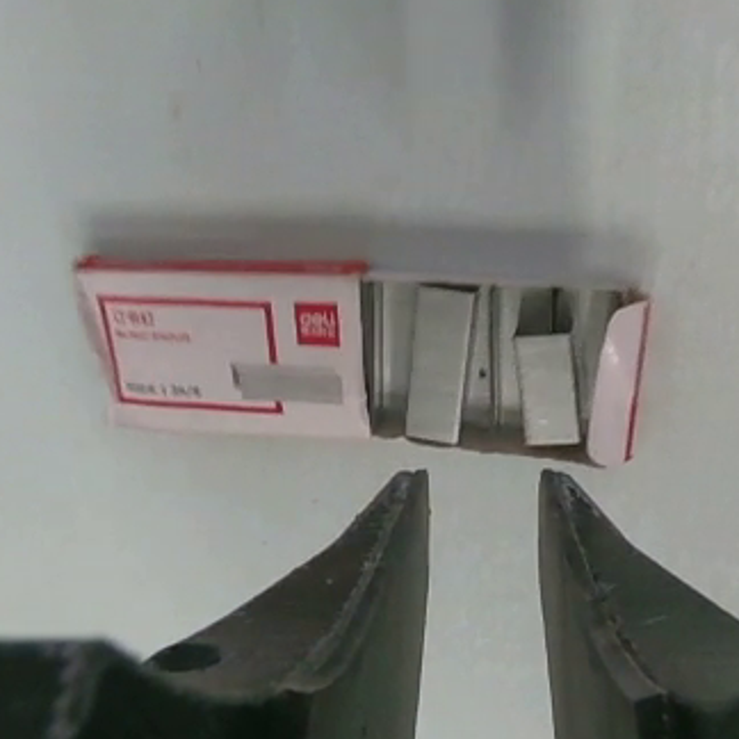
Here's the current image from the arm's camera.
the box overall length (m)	0.121
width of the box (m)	0.038
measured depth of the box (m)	0.188
